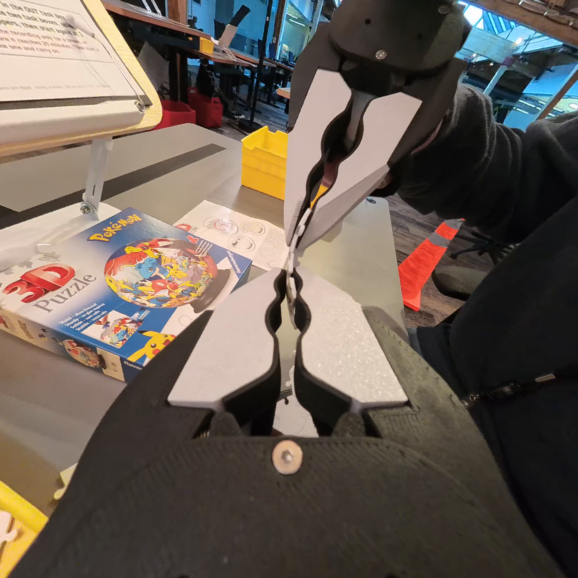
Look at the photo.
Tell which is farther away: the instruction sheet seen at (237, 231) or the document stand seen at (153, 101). The instruction sheet sits farther back.
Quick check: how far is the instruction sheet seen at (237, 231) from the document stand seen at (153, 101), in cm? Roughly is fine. I'd say 22 centimeters.
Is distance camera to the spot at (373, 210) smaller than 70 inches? Yep.
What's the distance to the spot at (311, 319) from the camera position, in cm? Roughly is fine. It's roughly 9 centimeters from the lens.
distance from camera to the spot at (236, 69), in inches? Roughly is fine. Its depth is about 133 inches.
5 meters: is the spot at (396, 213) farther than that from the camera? Nope.
